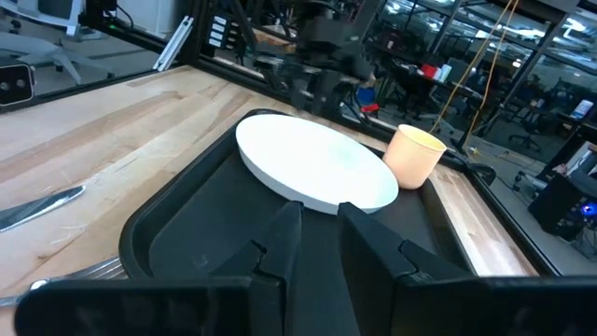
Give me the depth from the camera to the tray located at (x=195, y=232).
29cm
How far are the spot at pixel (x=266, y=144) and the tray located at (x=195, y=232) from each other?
21cm
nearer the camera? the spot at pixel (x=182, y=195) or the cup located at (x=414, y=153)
The spot at pixel (x=182, y=195)
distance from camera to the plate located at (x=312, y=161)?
49cm
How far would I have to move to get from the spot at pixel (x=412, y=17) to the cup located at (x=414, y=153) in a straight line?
309cm
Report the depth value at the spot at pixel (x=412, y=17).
302cm
